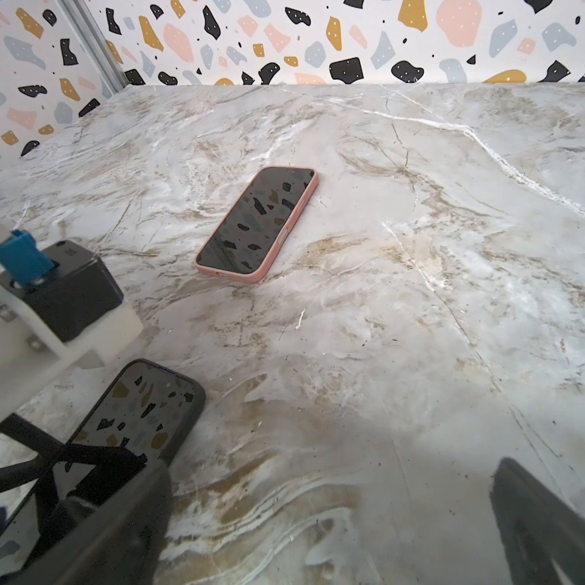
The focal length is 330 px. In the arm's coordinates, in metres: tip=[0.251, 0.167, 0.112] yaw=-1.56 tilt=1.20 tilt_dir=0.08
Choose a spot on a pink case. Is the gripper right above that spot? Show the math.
Pink case: at (253, 277)
Going straight down, the gripper lands at: (365, 531)
Offset right in the image: about -0.083 m
Offset up in the image: about 0.170 m
Image right, in the arm's axes = (cos(yaw), sin(yaw)) = (cos(-1.56), sin(-1.56)) = (0.011, -1.000)
Image up, in the arm's axes = (-sin(yaw), cos(yaw)) = (1.000, 0.011)
Move = offset right * image right + offset up * image up = -0.083 * (0.011, -1.000) + 0.170 * (1.000, 0.011) = (0.169, 0.085) m
New position = tip + move = (0.251, 0.167) + (0.169, 0.085) = (0.420, 0.252) m
Distance to move = sqrt(0.169^2 + 0.085^2) = 0.189 m
Lined up (within 0.02 m)? 0.189 >= 0.02, so no
